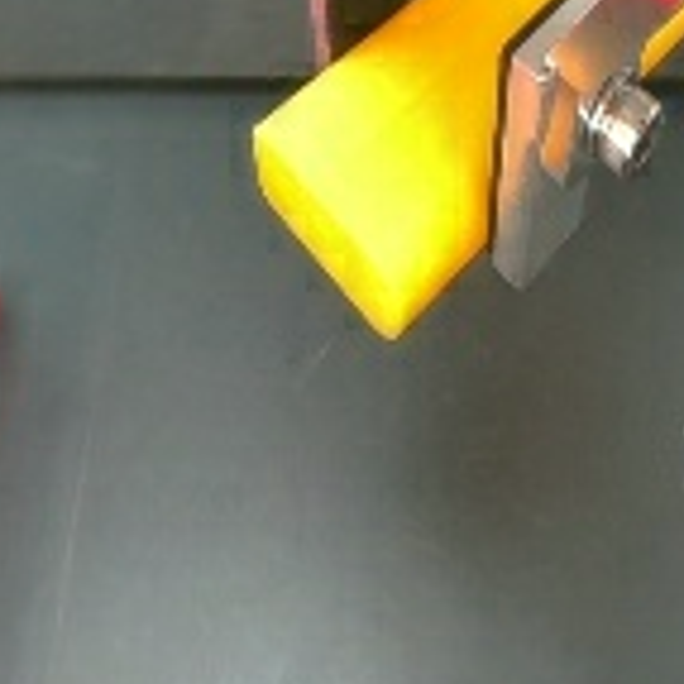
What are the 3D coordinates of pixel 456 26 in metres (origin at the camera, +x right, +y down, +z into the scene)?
(0.023, -0.047, 0.145)

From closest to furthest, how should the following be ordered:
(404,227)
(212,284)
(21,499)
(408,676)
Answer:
(404,227), (408,676), (21,499), (212,284)

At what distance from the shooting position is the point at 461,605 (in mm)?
222

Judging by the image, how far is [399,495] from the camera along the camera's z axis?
0.774 ft

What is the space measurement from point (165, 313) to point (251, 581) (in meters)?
0.08

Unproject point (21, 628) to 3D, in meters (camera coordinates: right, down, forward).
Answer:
(-0.093, 0.063, 0.230)

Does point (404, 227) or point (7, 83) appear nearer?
point (404, 227)

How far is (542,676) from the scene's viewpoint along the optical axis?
8.34 inches

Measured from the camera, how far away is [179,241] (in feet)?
0.92

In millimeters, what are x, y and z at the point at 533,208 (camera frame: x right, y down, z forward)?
(30, -16, 114)

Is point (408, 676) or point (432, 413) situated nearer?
point (408, 676)

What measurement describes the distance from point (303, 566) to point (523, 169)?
0.14 meters

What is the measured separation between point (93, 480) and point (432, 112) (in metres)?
0.16

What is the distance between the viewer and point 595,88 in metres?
0.10

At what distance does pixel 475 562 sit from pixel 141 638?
0.327 ft

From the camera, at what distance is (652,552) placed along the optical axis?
0.729 feet

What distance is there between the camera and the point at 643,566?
0.22 metres

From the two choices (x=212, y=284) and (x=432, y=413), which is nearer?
(x=432, y=413)

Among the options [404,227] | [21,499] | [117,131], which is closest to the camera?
[404,227]

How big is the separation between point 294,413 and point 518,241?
0.14 m

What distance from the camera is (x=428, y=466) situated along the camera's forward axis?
238mm

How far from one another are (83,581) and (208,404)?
54 millimetres

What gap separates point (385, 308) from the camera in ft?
0.41
